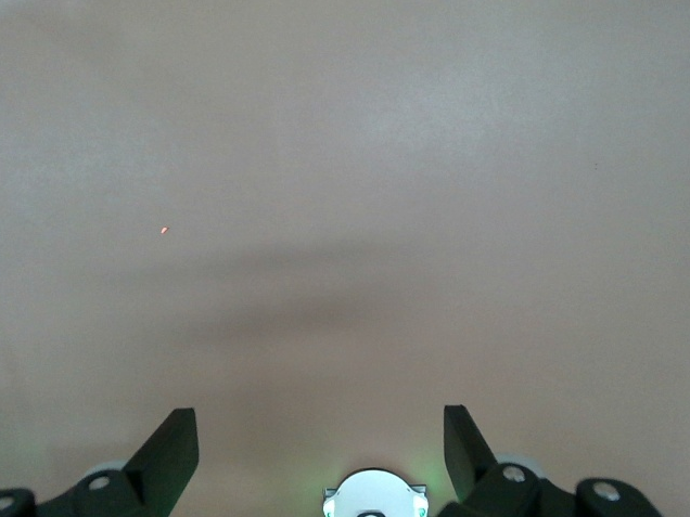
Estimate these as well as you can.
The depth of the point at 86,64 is 639 millimeters.
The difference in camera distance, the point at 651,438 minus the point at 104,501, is 600 millimeters.
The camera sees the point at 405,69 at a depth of 602 millimeters.
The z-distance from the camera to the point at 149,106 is 645 millimeters.
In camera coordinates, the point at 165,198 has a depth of 675 millimeters.
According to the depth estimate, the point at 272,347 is 718 millimeters from the camera.
